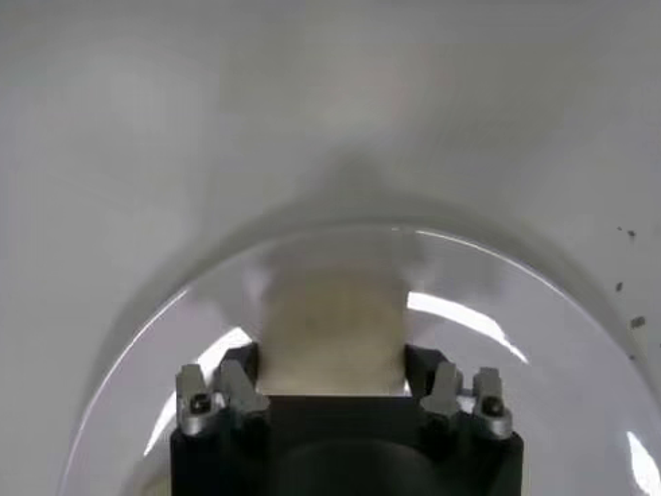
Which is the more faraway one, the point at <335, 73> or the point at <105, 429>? the point at <335, 73>
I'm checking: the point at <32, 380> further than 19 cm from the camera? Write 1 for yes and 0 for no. 1
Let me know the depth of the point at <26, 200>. 24.6 cm
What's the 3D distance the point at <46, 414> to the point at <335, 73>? 25.3 cm
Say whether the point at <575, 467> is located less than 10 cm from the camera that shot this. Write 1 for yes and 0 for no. 0
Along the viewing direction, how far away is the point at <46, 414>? 24.0 cm
